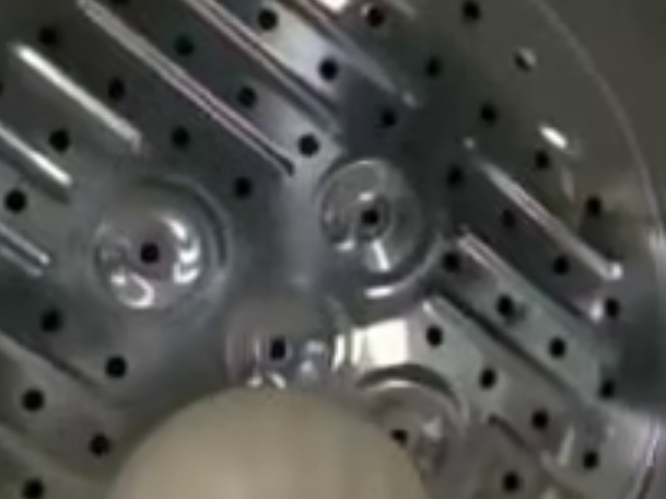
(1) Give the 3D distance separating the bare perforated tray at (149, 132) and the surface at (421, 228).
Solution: roughly 9.3 cm
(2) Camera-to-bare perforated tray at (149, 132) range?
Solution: roughly 32.1 cm
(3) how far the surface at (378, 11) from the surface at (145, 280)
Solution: roughly 11.2 cm
